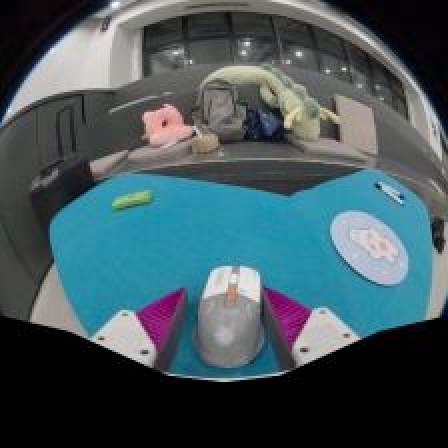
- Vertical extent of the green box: 2.3 centimetres
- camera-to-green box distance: 39.5 centimetres
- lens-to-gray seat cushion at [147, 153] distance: 83.7 centimetres
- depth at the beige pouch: 80.5 centimetres
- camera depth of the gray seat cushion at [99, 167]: 81.7 centimetres
